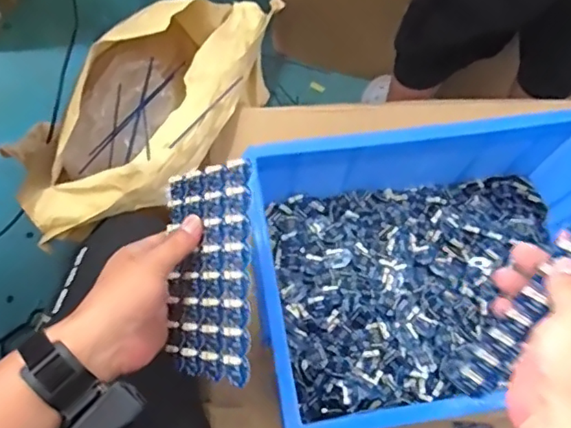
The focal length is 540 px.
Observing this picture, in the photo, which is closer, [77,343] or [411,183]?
[77,343]

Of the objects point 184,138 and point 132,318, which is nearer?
point 132,318

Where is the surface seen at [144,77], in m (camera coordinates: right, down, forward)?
(-0.182, -0.174, 0.716)

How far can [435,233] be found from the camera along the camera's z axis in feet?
2.231

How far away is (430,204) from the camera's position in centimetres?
69.8

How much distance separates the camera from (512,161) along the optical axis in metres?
0.700

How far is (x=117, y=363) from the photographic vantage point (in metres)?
0.416

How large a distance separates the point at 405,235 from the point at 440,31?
14.53 inches

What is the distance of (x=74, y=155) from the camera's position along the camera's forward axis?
69.5 centimetres

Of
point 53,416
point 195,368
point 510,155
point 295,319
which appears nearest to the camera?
point 53,416

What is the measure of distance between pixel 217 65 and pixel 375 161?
0.242 metres

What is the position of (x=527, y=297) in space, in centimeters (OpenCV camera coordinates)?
(18.0, 6.2, 40.3)

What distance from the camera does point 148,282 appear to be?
426 mm

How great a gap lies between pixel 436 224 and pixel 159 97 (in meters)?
0.384

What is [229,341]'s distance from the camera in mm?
414

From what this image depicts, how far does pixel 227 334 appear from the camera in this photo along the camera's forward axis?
0.415m

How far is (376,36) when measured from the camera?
3.785 feet

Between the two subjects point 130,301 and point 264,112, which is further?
point 264,112

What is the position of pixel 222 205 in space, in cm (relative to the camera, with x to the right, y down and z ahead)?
(-5.1, -0.6, 44.0)

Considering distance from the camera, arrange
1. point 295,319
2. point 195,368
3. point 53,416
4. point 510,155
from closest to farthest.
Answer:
point 53,416, point 195,368, point 295,319, point 510,155

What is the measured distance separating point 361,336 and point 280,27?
2.616 ft

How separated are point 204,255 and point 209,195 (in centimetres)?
5.0

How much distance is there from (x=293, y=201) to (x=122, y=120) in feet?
0.792
